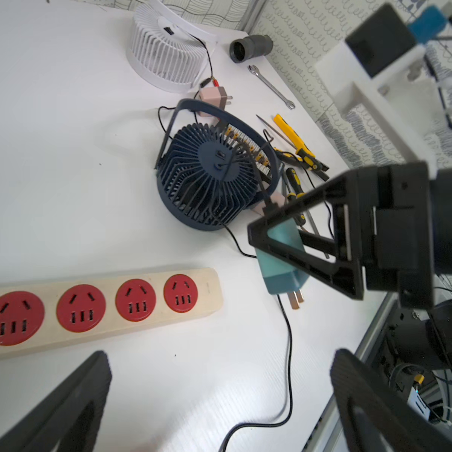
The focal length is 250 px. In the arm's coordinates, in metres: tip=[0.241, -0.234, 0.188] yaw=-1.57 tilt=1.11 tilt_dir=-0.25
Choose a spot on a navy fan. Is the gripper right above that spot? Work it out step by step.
Navy fan: at (209, 176)
Spot straight below the gripper: (134, 384)
Gap right in the image ≈ 0.041 m
Gap up in the image ≈ 0.202 m
Image right, in the arm's axes = (cos(yaw), sin(yaw)) = (cos(-1.57), sin(-1.57)) = (0.001, -1.000)
Image up, in the arm's axes = (-sin(yaw), cos(yaw)) = (1.000, 0.001)
Move = gap right × image right + gap up × image up = 0.041 × (0.001, -1.000) + 0.202 × (1.000, 0.001) = (0.202, -0.041) m
Target = tip + move = (0.241, -0.234) + (0.202, -0.041) = (0.443, -0.275) m
Distance to move = √(0.202² + (-0.041)²) = 0.206 m
Lined up (within 0.02 m)? 0.206 ≥ 0.02, so no
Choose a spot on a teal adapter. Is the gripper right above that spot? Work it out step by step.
Teal adapter: at (281, 273)
Spot straight below the gripper: (134, 384)
Gap right in the image ≈ 0.077 m
Gap up in the image ≈ 0.067 m
Image right, in the arm's axes = (cos(yaw), sin(yaw)) = (cos(-1.57), sin(-1.57)) = (0.001, -1.000)
Image up, in the arm's axes = (-sin(yaw), cos(yaw)) = (1.000, 0.001)
Move = gap right × image right + gap up × image up = 0.077 × (0.001, -1.000) + 0.067 × (1.000, 0.001) = (0.067, -0.077) m
Target = tip + move = (0.241, -0.234) + (0.067, -0.077) = (0.308, -0.311) m
Distance to move = √(0.067² + (-0.077)²) = 0.102 m
Lined up (within 0.02 m)? 0.102 ≥ 0.02, so no
